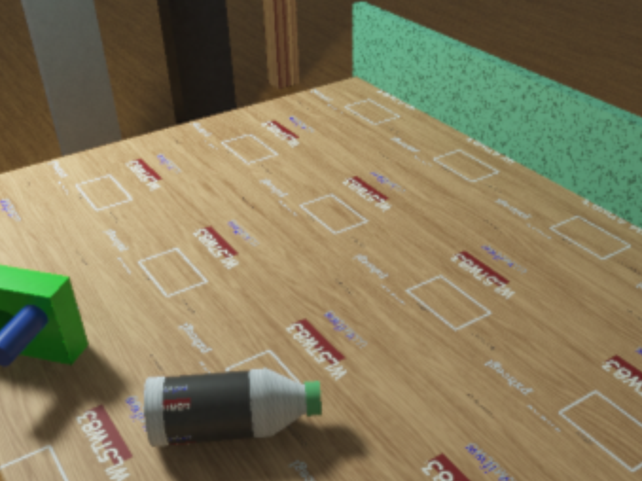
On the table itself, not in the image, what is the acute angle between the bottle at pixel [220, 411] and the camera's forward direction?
Approximately 86 degrees.
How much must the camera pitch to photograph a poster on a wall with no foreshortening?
Approximately 33 degrees.
